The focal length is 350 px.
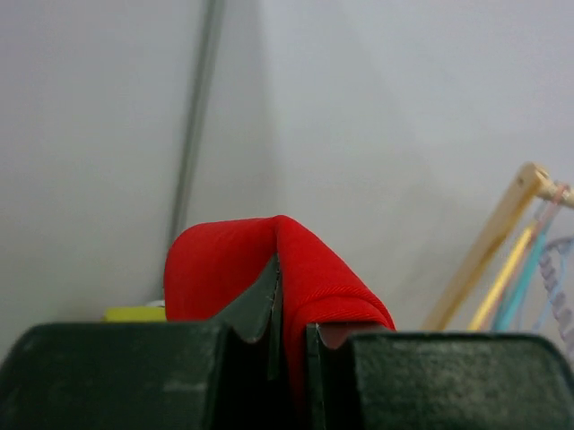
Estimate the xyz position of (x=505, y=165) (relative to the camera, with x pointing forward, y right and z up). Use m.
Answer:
(0.706, 0.435, 0.102)

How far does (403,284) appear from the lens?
850mm

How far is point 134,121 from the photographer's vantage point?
51.3 centimetres

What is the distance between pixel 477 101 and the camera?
2.185 feet

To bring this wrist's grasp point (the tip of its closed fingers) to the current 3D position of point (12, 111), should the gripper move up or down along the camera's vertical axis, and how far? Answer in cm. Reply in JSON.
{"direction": "up", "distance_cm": 11.2}

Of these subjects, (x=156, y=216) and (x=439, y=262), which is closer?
(x=156, y=216)

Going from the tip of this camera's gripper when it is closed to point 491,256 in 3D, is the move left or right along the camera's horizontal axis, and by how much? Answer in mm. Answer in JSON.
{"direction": "right", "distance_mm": 307}

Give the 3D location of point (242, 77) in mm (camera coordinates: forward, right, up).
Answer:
(704, -99, 279)

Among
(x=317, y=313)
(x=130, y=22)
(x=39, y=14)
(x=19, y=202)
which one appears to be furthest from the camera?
(x=130, y=22)

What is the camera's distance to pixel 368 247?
82.3 cm

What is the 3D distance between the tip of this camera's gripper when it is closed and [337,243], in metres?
0.689

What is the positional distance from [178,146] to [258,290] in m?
0.662

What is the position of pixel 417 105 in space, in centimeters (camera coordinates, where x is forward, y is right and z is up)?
(68.3, 24.7, 21.6)

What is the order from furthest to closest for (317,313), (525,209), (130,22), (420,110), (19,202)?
(420,110) > (525,209) > (130,22) > (19,202) > (317,313)

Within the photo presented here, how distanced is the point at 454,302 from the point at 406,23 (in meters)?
0.501

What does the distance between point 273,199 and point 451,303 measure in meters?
0.423

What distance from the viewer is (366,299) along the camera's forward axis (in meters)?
0.084

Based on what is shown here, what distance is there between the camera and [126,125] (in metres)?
0.499

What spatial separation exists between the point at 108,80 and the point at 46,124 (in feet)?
0.336

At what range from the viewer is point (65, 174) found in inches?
16.06

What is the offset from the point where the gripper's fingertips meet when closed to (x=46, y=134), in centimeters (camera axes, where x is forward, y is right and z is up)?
(20.8, -25.4, 10.3)

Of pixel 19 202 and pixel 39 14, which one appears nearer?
pixel 39 14

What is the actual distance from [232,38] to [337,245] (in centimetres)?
49.6

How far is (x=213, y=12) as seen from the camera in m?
0.634

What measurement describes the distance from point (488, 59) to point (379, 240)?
41.7 cm

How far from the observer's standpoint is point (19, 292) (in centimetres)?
39.9

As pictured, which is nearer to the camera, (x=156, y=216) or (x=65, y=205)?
(x=65, y=205)
